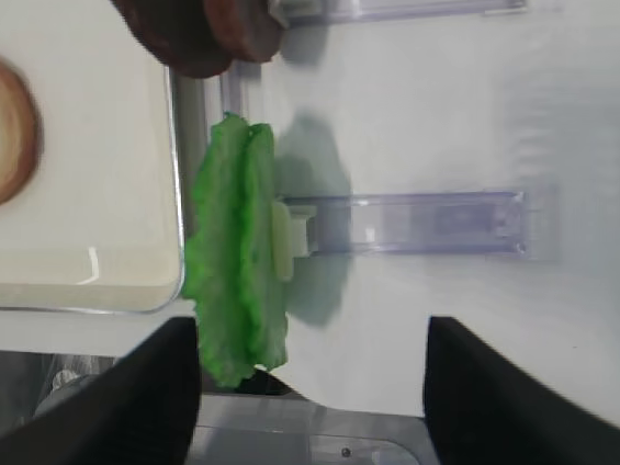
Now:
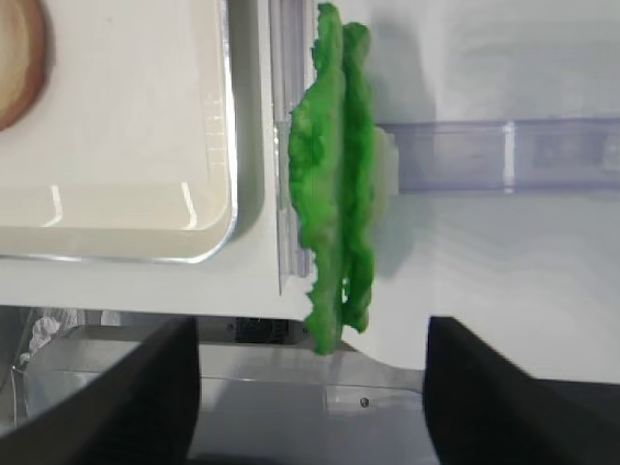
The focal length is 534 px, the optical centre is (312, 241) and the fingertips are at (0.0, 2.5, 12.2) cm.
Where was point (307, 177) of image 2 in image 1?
[186, 246]
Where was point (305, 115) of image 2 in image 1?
[189, 200]
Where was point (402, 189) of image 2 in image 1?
[318, 251]
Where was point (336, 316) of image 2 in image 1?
[233, 352]
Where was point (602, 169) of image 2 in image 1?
[494, 235]
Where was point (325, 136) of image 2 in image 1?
[200, 215]
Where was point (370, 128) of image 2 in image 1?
[252, 207]
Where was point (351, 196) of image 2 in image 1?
[234, 259]
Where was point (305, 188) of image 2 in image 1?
[186, 253]
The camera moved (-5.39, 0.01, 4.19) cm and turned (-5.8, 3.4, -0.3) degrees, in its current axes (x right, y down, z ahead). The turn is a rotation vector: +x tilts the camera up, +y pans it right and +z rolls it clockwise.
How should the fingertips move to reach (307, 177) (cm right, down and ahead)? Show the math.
Same point in image 1: (186, 246)
Lens distortion: small
With the camera's turn undone = (186, 246) rotated by (5.8, -3.4, 0.3) degrees = (152, 191)
Parallax in x = 152 - 307 = -155 px
Pixels from centre = 152 - 312 = -160 px
Depth = (focal length × move right - pixels from centre × move ahead) / parallax = (534 × (-5.39) - (-160) × 4.19) / (-155) = (-2878.26 - (-670.4)) / (-155) = -2207.86 / (-155) = 14.2 cm
Right of the camera = (x - centre x) × depth / focal length = (307 - 312) × 14.2 / 534 = -0.1 cm
Down from the camera = (y - centre y) × depth / focal length = (177 - 241) × 14.2 / 534 = -1.7 cm
From the fingertips = (right, down, depth) - fingertips = (-0.1, -1.7, 14.2) - (0.0, 2.5, 12.2) = (-0.1, -4.2, 2.0) cm
Between the fingers? no
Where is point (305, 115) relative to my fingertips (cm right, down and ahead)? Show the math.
Same point in image 1: (189, 200)
Lens distortion: small
With the camera's turn undone = (189, 200) rotated by (5.8, -3.4, 0.3) degrees = (154, 143)
Parallax in x = 154 - 305 = -151 px
Pixels from centre = 154 - 312 = -158 px
Depth = (focal length × move right - pixels from centre × move ahead) / parallax = (534 × (-5.39) - (-158) × 4.19) / (-151) = (-2878.26 - (-662.02)) / (-151) = -2216.24 / (-151) = 14.7 cm
Right of the camera = (x - centre x) × depth / focal length = (305 - 312) × 14.7 / 534 = -0.2 cm
Down from the camera = (y - centre y) × depth / focal length = (115 - 241) × 14.7 / 534 = -3.5 cm
From the fingertips = (right, down, depth) - fingertips = (-0.2, -3.5, 14.7) - (0.0, 2.5, 12.2) = (-0.2, -6.0, 2.5) cm
Between the fingers? no
